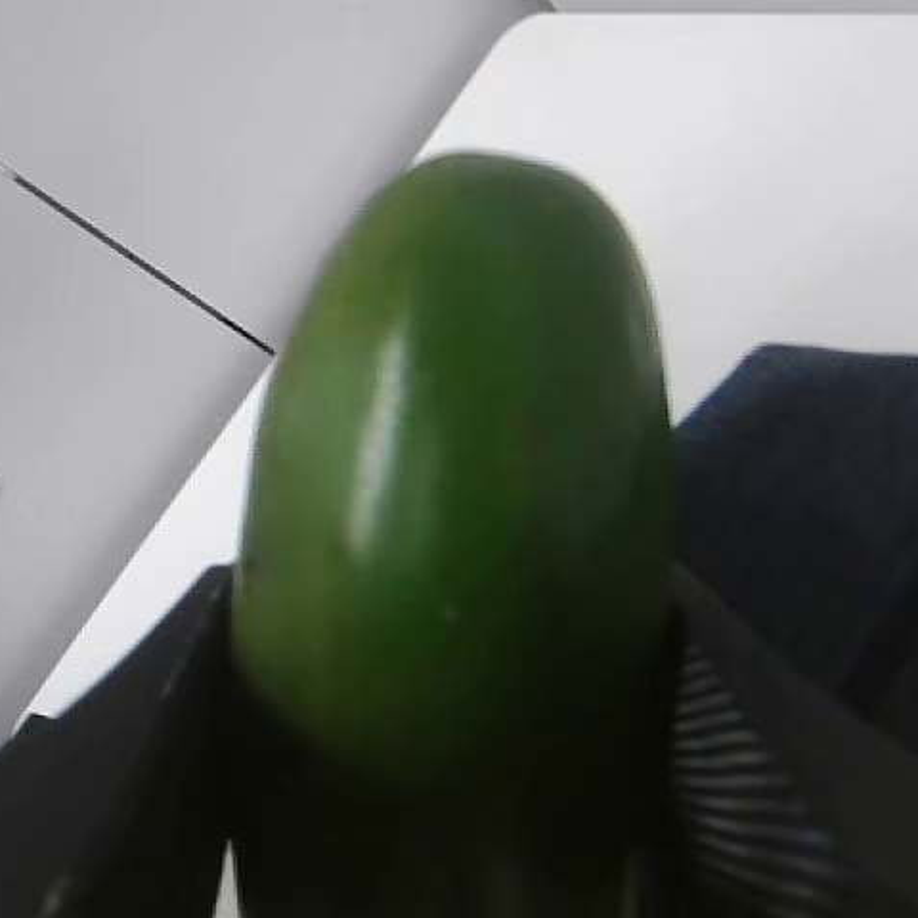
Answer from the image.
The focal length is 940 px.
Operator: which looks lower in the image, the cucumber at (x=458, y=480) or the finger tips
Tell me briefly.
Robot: The finger tips are lower in the image.
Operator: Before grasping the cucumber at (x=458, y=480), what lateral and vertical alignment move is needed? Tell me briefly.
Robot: You'd go 0.1cm to the right and 3.4cm up.
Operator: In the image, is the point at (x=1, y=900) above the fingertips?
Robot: No.
